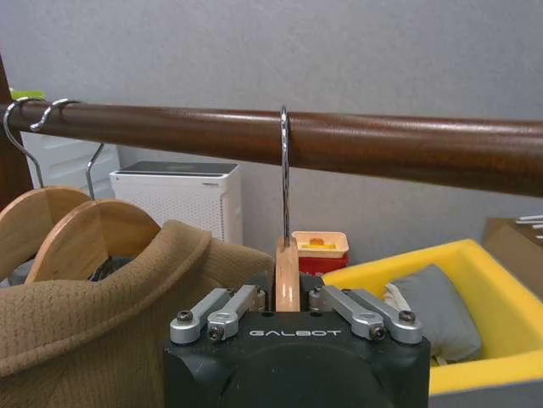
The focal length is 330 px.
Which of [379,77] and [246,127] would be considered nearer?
[246,127]

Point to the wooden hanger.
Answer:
(288,274)

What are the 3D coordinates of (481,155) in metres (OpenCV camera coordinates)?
(0.068, -0.016, 0.106)

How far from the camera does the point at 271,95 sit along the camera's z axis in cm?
138.6

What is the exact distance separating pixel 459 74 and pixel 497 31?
0.561ft

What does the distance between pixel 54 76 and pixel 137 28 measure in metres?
0.49

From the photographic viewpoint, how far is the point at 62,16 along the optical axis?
1458 millimetres

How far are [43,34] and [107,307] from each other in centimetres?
178.0

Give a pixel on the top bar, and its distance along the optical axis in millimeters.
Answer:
(382,149), 121 millimeters

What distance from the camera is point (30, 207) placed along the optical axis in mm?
267

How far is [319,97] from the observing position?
4.421 feet

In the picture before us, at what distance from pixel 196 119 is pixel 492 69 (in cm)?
142.4

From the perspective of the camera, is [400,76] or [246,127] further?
[400,76]

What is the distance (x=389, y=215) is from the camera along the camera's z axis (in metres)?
1.43

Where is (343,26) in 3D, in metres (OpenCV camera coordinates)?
(0.284, -0.678, 1.251)

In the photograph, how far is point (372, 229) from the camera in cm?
146.5

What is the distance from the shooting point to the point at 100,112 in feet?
0.67

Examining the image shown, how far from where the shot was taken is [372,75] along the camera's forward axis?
128.6 centimetres

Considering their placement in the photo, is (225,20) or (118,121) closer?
(118,121)
